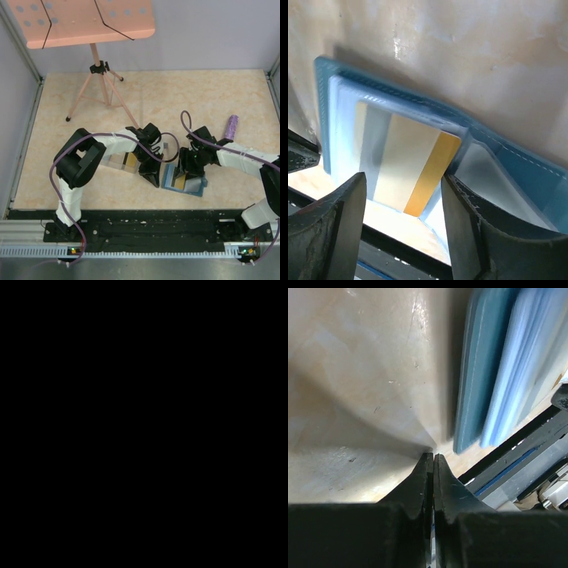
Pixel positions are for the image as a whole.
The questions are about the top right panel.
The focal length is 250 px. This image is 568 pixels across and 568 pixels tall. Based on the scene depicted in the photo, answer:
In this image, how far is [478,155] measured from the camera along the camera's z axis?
0.126 metres

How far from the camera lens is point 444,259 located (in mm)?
222

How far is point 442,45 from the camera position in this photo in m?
0.106

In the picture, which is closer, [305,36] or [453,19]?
[453,19]

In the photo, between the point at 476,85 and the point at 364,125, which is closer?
the point at 476,85

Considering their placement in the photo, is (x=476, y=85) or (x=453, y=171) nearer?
(x=476, y=85)

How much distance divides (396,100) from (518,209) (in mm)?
81

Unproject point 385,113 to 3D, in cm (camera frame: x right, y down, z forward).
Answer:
(-2.1, -1.3, 12.3)

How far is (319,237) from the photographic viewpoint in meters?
0.065

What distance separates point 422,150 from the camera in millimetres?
130

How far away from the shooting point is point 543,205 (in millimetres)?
128

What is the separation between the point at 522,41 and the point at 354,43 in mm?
78

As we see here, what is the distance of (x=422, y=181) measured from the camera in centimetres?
14.4

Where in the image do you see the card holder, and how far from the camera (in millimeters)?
(536, 175), 121 millimeters

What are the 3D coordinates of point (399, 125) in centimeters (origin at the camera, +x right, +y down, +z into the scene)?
(-1.4, -0.7, 12.5)

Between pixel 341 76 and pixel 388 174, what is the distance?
0.062 meters

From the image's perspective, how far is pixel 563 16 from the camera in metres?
0.084

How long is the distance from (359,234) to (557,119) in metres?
0.101

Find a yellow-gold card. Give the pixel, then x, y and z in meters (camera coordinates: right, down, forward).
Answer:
(426, 172), at (-0.001, 0.018, 0.139)
